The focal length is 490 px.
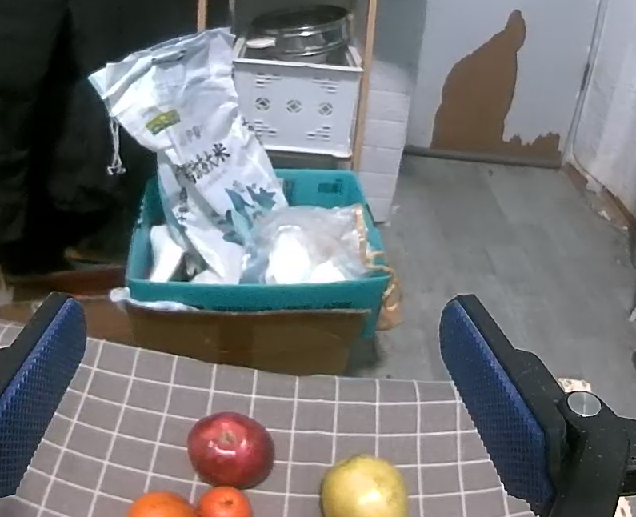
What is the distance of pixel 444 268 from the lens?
129.2cm

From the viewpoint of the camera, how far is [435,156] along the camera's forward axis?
1809mm

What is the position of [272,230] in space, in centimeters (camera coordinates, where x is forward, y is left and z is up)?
(67.9, 6.3, 3.8)

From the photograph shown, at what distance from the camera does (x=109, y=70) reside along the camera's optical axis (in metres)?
0.539

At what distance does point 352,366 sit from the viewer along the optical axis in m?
1.010

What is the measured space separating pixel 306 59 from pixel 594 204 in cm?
131.7

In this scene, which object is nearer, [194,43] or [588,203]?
[194,43]

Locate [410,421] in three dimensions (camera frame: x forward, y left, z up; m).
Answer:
(0.468, -0.093, -0.163)

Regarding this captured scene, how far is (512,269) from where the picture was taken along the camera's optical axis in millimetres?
1310

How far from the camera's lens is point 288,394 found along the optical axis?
0.476 metres

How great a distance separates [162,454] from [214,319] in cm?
26.1

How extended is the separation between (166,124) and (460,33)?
1.292 metres

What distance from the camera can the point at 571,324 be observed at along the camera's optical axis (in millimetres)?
1144

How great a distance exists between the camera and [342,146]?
867mm

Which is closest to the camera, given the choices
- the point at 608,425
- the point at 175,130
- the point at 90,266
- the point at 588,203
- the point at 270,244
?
the point at 608,425

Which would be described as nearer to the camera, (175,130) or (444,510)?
(444,510)

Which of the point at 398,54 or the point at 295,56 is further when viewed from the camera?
the point at 398,54

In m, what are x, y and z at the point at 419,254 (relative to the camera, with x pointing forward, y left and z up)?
(1.334, -0.277, 0.007)

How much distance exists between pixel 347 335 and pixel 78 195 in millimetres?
482

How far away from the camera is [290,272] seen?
2.234ft

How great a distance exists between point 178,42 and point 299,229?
30.9 cm

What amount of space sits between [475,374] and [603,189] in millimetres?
1888

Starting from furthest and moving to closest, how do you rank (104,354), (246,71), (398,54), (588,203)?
(588,203)
(398,54)
(246,71)
(104,354)
